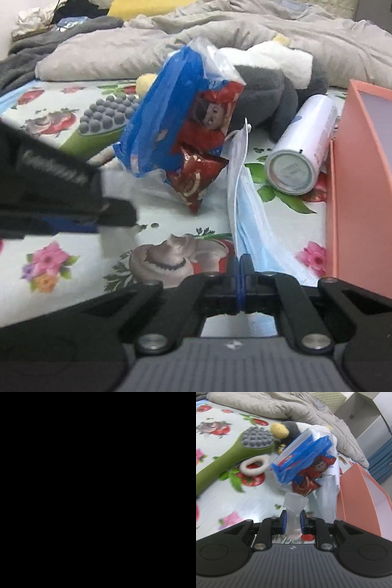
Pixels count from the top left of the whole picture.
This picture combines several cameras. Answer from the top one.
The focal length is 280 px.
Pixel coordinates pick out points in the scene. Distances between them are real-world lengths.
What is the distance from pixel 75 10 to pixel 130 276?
72.68 inches

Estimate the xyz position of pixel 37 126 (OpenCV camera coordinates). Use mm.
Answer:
(-280, -118, 417)

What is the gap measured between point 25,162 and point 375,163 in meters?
0.19

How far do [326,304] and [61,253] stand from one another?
0.23 meters

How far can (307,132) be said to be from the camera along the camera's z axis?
0.963 feet

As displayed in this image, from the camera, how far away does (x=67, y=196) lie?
98 mm

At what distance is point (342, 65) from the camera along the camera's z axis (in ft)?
1.68

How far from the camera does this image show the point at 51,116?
1.432ft

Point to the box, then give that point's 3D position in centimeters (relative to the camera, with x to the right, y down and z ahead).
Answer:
(362, 196), at (11.2, 0.0, 16.4)

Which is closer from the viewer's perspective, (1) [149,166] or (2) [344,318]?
(2) [344,318]

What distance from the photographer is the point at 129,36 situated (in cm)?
63.3

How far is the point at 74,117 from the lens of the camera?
0.43m

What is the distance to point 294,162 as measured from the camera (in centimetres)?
27.4

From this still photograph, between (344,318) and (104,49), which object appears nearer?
(344,318)

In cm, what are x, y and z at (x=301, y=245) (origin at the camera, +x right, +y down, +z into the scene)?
(9.7, 4.7, 24.4)

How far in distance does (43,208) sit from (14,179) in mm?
22

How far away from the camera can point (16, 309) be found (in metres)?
0.19

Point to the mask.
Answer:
(253, 218)

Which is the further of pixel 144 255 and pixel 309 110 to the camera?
pixel 309 110
